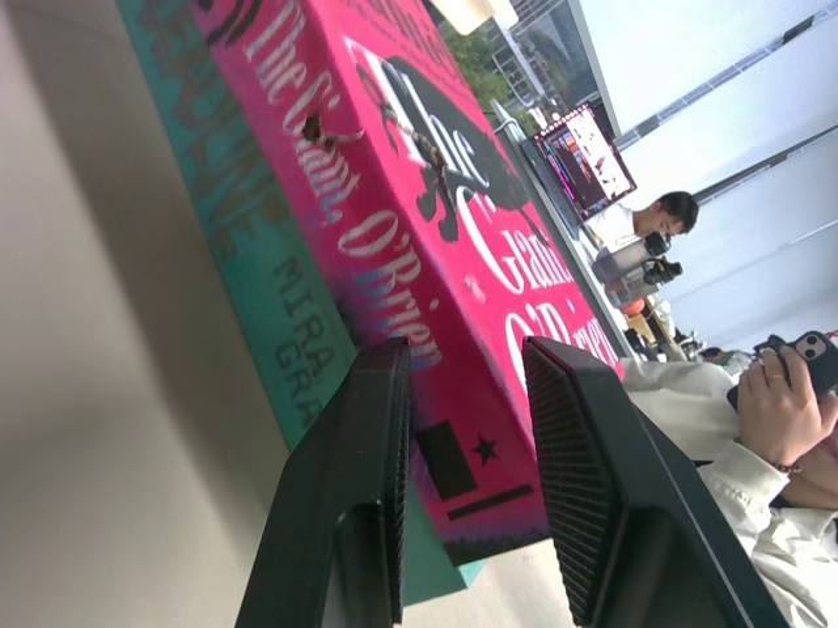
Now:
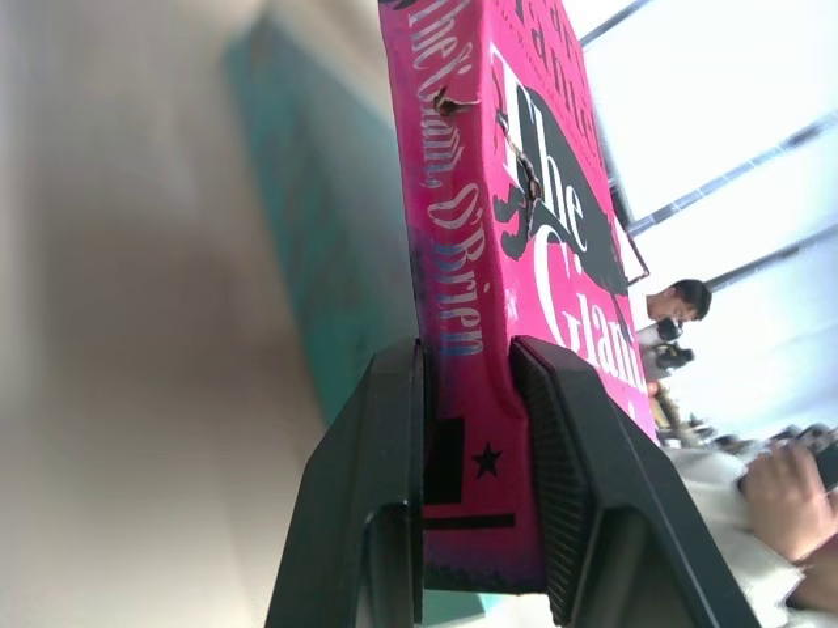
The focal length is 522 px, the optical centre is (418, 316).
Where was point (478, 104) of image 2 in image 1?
moved
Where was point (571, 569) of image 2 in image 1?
on the gripper
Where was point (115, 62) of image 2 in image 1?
out of view
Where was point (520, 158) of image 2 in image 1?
moved
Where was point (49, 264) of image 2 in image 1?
out of view
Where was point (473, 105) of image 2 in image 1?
moved
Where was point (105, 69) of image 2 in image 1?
out of view
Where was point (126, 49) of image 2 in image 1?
out of view
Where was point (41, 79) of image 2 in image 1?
out of view
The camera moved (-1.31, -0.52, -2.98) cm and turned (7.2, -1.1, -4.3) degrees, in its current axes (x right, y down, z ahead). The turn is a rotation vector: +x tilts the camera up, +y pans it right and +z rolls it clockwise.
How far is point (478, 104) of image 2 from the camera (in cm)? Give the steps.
In image 1: it moved, so can't triangulate
Depth by eye ≈ 10.3 cm
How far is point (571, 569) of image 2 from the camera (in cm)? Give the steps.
In image 1: it moves with the camera, so can't triangulate
Depth by eye ≈ 6.5 cm
